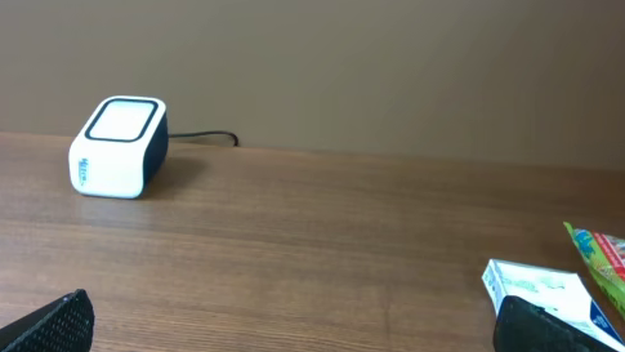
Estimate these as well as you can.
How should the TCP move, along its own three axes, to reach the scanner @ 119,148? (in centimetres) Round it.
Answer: left: 20 cm, down: 11 cm and forward: 37 cm
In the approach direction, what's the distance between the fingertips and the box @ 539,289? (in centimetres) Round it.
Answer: 21 cm
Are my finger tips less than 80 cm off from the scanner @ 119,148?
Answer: yes
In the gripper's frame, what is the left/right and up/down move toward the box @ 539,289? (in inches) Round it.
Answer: right: 8 in and down: 7 in
